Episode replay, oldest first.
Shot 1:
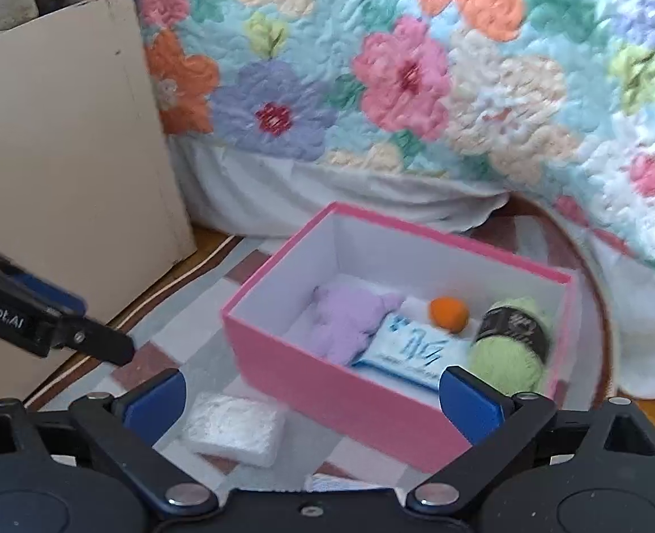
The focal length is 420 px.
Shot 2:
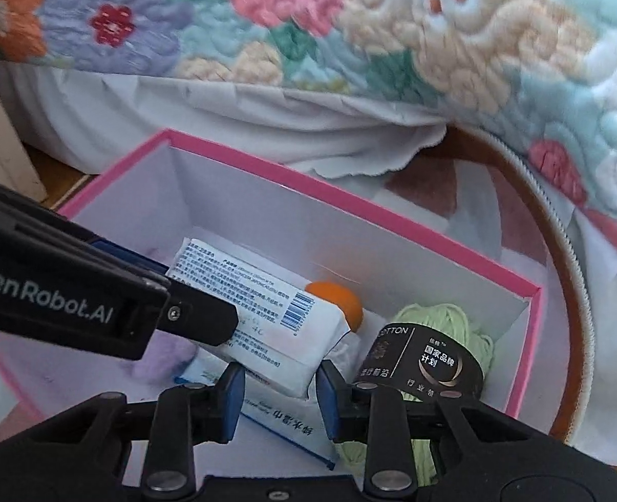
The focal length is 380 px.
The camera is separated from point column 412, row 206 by 13 in.
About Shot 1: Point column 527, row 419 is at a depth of 3 in.
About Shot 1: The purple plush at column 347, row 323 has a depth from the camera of 17 in.
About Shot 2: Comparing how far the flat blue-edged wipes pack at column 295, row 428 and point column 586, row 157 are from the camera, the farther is the flat blue-edged wipes pack at column 295, row 428.
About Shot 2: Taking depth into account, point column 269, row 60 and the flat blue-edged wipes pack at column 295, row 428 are 11 in apart.
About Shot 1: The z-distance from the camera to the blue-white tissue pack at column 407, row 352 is 17 in.
